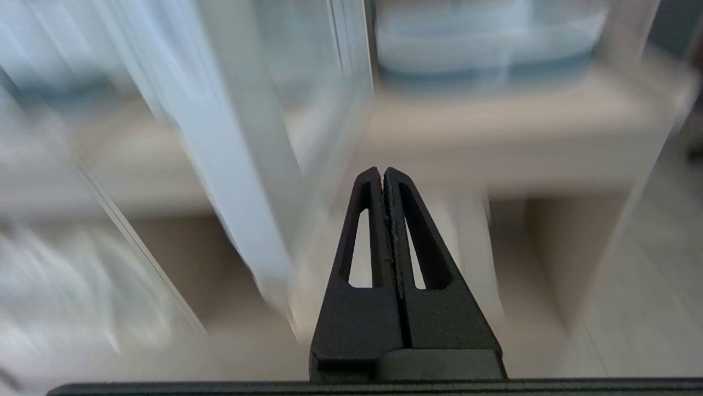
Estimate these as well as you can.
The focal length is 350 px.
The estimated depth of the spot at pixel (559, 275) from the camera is 79.9 cm.
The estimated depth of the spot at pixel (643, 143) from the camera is 45.9 cm.
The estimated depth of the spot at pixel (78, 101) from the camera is 71.7 cm.
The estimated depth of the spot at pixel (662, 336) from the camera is 110.8 cm.
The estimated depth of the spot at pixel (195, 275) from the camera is 83.3 cm.
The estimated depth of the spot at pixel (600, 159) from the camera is 47.7 cm.
